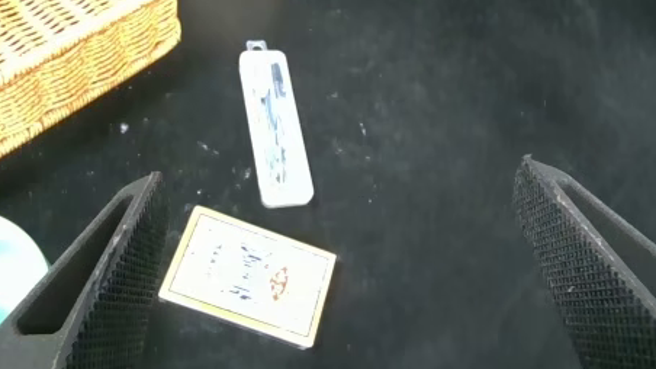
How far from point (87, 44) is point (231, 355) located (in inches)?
8.14

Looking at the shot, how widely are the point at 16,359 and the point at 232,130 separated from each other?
0.934ft

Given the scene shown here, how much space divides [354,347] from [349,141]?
153mm

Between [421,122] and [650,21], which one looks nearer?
[421,122]

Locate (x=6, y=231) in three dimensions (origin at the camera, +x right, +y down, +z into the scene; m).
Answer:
(-0.136, 0.020, 0.189)

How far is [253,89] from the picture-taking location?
13.75 inches

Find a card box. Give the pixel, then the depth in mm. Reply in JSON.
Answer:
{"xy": [247, 275], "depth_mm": 286}

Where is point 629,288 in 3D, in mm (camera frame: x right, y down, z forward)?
(51, 18, 81)

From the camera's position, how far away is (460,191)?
14.88 inches

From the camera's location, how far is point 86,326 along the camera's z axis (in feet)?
0.24

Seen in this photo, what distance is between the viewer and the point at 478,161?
39.5 cm

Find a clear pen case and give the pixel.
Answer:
[276, 127]

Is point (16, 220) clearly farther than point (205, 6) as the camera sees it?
No

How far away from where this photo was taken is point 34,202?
281 millimetres

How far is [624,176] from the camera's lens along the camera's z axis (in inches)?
17.13

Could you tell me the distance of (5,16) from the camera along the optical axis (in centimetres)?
31.7

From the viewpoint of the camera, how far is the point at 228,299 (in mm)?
276

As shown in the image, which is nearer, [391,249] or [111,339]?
[111,339]

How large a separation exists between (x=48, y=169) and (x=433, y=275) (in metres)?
0.27
